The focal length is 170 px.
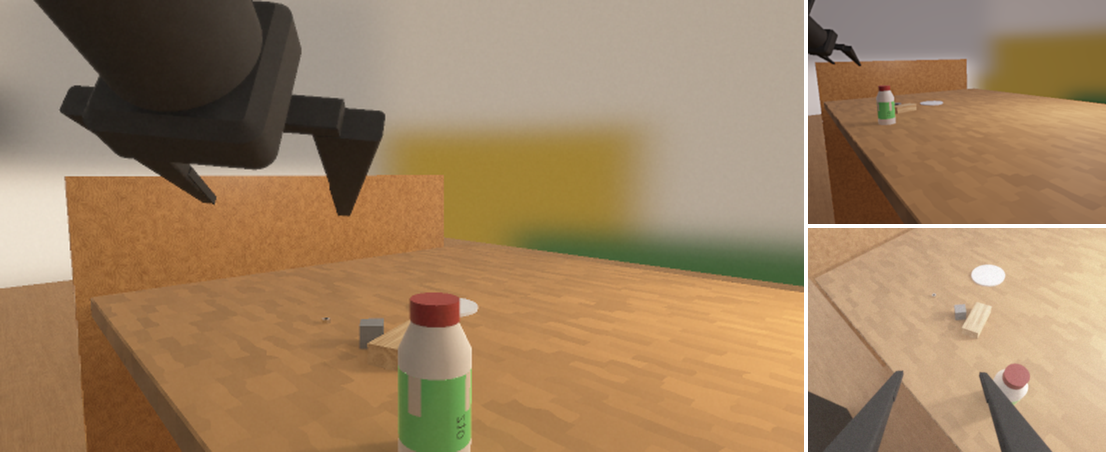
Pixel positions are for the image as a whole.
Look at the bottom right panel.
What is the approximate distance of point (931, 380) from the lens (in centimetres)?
31.5

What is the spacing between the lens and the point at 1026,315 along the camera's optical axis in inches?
15.98

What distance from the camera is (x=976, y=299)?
0.439m

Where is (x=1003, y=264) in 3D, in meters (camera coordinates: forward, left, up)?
(0.519, -0.129, 0.209)

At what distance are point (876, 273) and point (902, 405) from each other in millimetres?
745

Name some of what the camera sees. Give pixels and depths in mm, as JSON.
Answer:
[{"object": "coaster", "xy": [988, 275], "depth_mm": 485}, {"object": "cube", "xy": [960, 312], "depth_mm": 381}, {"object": "bottle", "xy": [1013, 381], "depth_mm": 209}, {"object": "block", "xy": [976, 320], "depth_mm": 372}]

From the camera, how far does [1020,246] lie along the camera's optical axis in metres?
0.570

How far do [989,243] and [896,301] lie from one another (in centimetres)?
35.5

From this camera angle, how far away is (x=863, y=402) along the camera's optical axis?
0.973 m

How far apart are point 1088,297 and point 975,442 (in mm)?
413

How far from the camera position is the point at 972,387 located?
308mm

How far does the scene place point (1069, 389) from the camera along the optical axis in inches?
12.09

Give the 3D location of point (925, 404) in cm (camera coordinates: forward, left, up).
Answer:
(28.9, 5.6, -11.2)

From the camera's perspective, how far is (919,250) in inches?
22.66

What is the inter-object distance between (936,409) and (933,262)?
1.404 ft
